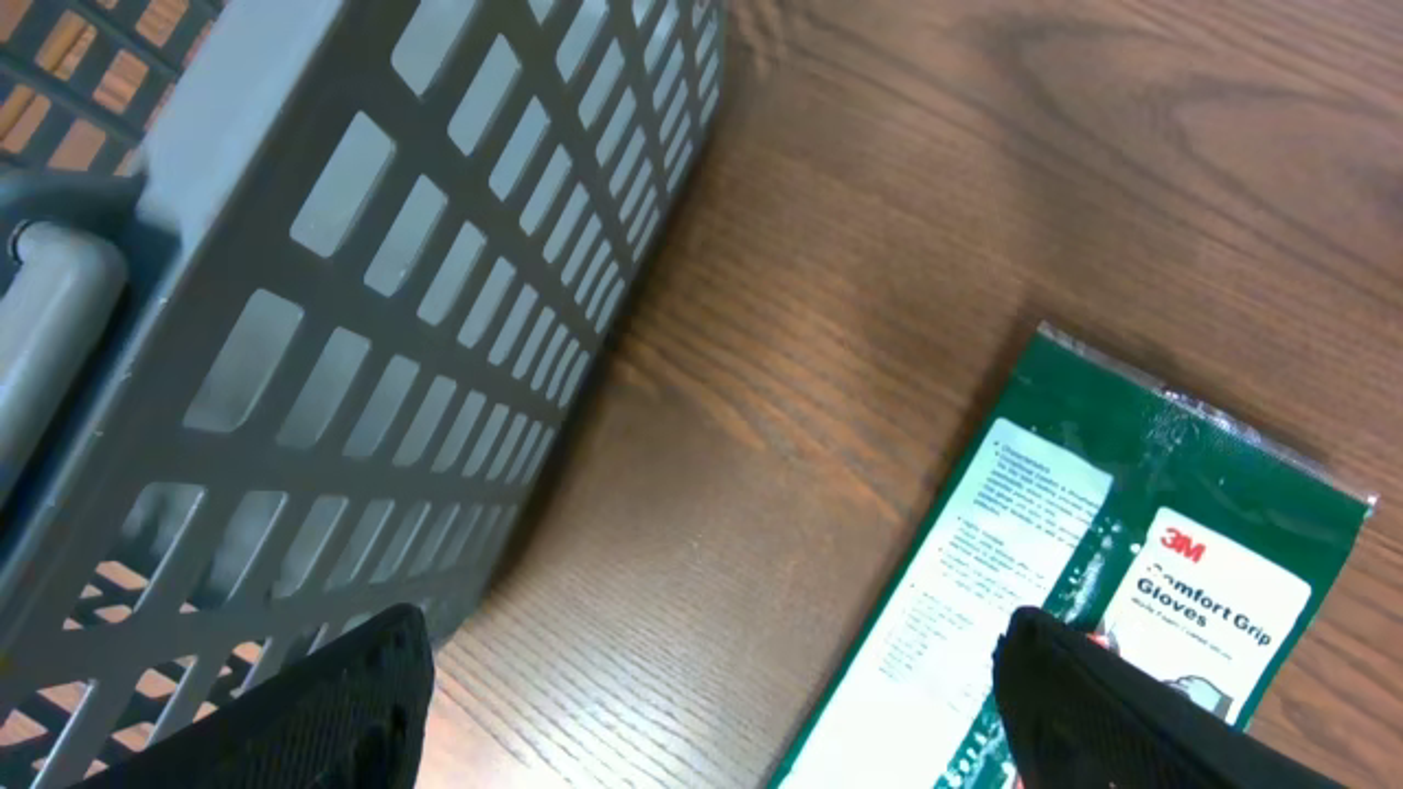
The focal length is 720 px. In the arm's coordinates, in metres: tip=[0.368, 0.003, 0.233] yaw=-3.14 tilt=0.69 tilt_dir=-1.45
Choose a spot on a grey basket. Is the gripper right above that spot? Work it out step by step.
Grey basket: at (421, 154)
Going straight down, the gripper lands at: (754, 587)
Offset right in the picture: about -0.066 m
Offset up in the picture: about 0.098 m
Picture right, in the arm's axes = (cos(yaw), sin(yaw)) = (cos(-3.14), sin(-3.14)) = (-1.000, -0.002)
Picture up, in the arm's axes = (-sin(yaw), cos(yaw)) = (0.002, -1.000)
Move = offset right * picture right + offset up * picture up = -0.066 * (-1.000, -0.002) + 0.098 * (0.002, -1.000) = (0.066, -0.098) m
Target = tip + move = (0.368, 0.003) + (0.066, -0.098) = (0.434, -0.095) m
Distance to move = sqrt(0.066^2 + (-0.098)^2) = 0.118 m
Lined up (within 0.02 m)? 0.118 >= 0.02, so no
